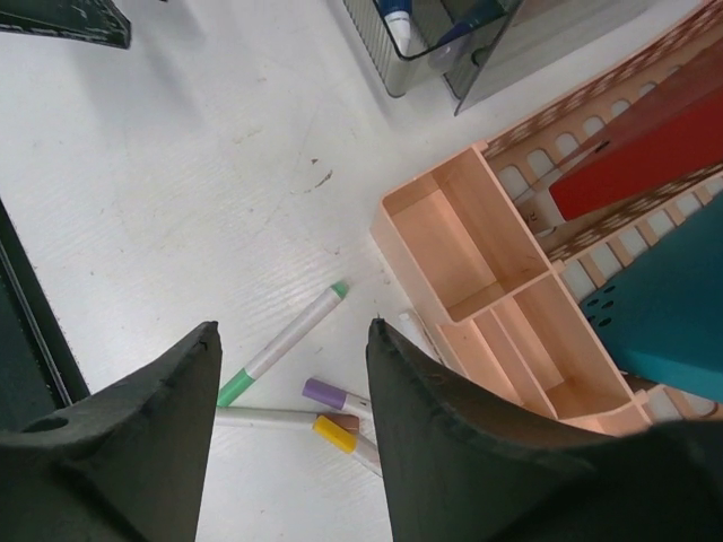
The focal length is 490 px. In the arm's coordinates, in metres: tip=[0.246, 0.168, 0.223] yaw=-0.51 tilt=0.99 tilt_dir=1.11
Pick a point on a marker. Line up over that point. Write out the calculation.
Marker: at (328, 299)
Going straight down, the gripper lands at: (319, 330)
Error right in the image ≈ 0.007 m
Error up in the image ≈ 0.022 m
Image right, in the arm's axes = (cos(yaw), sin(yaw)) = (cos(-0.51), sin(-0.51)) = (0.873, -0.488)
Image up, in the arm's axes = (-sin(yaw), cos(yaw)) = (0.488, 0.873)
Move = error right · image right + error up · image up = 0.007 · (0.873, -0.488) + 0.022 · (0.488, 0.873) = (0.017, 0.016) m
Goal = tip + move = (0.246, 0.168) + (0.017, 0.016) = (0.263, 0.184) m
Length of the move = √(0.017² + 0.016²) = 0.023 m
Lined up already (within 0.02 m)? 0.023 ≥ 0.02, so no
